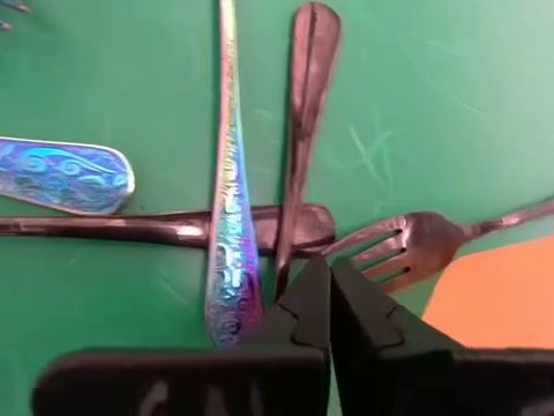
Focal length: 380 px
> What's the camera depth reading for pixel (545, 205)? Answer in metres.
about 0.171 metres
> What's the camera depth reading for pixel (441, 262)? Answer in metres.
about 0.145 metres
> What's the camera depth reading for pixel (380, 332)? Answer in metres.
about 0.064 metres
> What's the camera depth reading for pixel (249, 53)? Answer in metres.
about 0.131 metres
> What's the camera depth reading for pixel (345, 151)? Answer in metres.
about 0.138 metres
